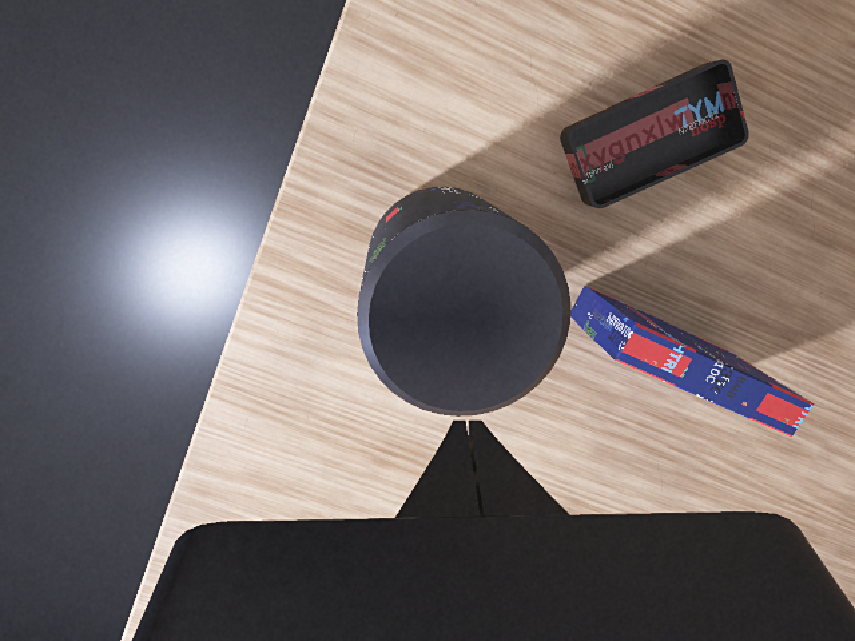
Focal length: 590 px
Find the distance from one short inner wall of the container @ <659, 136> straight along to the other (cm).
7.7
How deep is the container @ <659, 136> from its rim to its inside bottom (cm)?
1.3
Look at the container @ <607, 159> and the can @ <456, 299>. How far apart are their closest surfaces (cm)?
4.0
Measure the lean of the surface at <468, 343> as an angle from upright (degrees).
90
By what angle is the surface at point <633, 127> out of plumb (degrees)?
90
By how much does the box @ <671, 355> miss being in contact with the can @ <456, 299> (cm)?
3.8
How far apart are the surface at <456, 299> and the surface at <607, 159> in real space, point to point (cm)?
14.4
